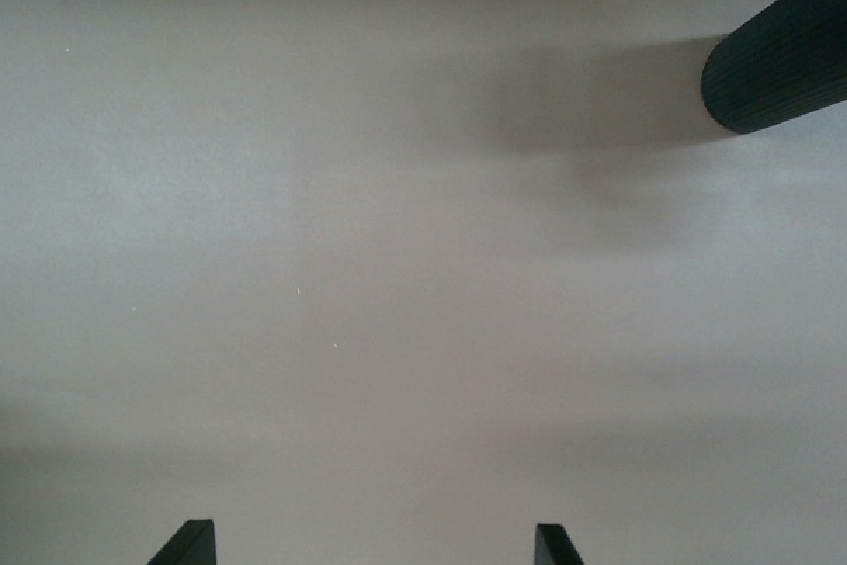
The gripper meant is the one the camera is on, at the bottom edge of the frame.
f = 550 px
The sideways correction needed to align the end effector with the black cylinder located at (792, 62) is 0.28 m right.
The gripper's vertical error to the black cylinder located at (792, 62), expressed in its own frame, is 0.23 m up.
Ignoring sideways offset, the black cylinder located at (792, 62) is ahead of the fingertips along the gripper's pointing direction by 0.25 m.
